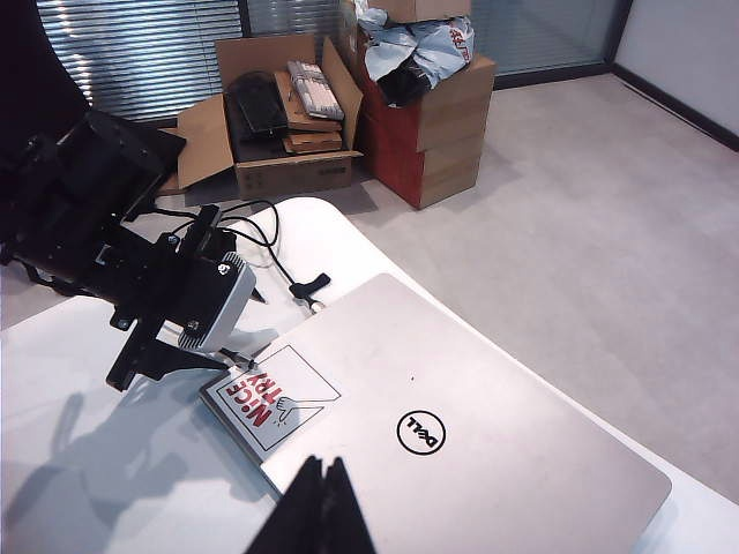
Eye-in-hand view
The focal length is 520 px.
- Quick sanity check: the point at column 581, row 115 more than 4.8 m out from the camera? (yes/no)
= No.
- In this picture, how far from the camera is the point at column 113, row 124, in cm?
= 38.5
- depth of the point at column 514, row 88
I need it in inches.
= 103.1
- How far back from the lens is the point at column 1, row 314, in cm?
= 146.9
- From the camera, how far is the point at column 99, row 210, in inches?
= 14.4
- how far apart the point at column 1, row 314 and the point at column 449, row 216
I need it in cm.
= 138.6
